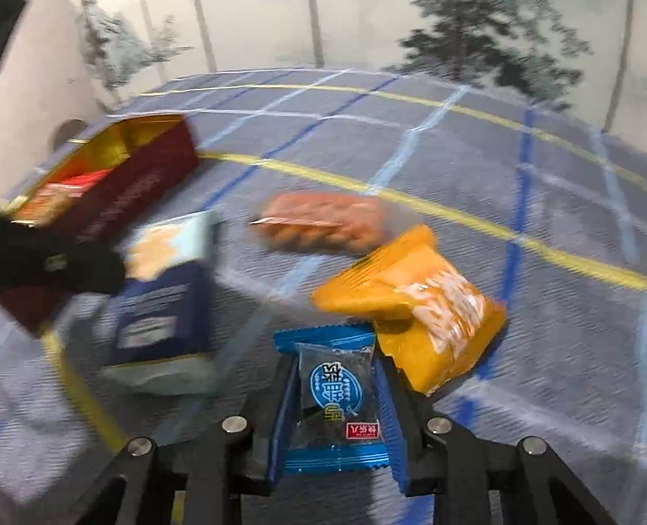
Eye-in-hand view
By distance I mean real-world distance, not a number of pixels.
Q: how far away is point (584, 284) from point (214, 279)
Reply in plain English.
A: A string stretched from point (214, 279) to point (584, 284) would measure 222 millimeters.
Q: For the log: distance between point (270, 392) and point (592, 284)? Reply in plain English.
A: distance from point (270, 392) to point (592, 284) is roughly 188 millimeters
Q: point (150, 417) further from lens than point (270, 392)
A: yes
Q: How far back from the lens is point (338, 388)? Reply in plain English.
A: Point (338, 388) is at a depth of 101 millimeters.
